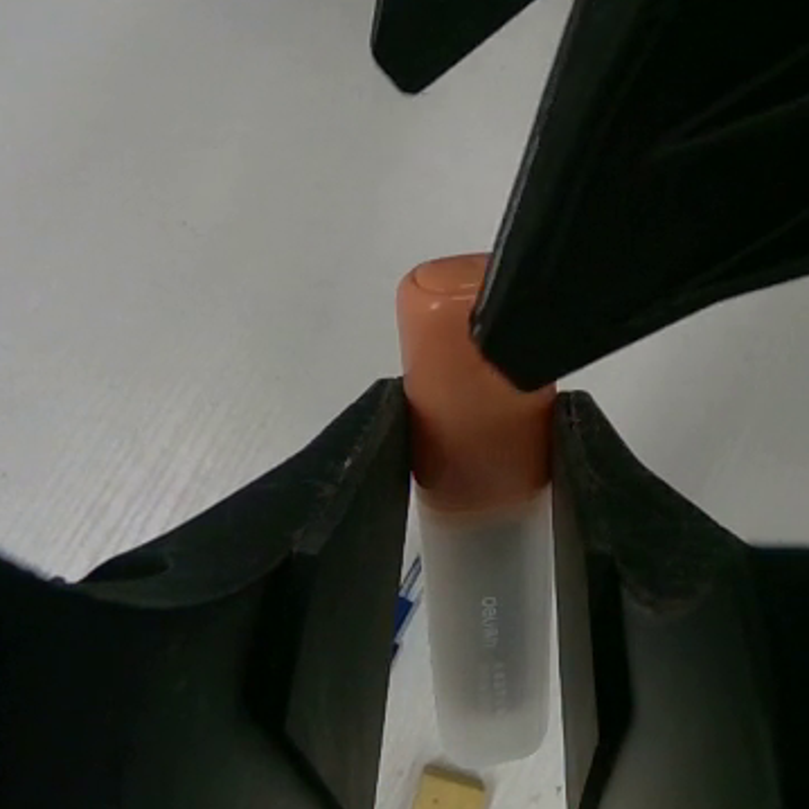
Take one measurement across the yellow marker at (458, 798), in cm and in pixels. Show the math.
Real span: about 2.3 cm
Edge pixels: (415, 798), (485, 798)
Apparent span = 485 - 415 = 70 px
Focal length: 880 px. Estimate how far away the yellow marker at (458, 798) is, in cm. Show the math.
Distance = focal length * real span / apparent span = 880 * 2.3 / 70 = 28.9 cm
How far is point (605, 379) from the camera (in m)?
0.336
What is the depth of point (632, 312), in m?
0.104
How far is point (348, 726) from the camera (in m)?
0.089
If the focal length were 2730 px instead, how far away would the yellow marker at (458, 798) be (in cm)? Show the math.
Distance = focal length * real span / apparent span = 2730 * 2.3 / 70 = 89.7 cm
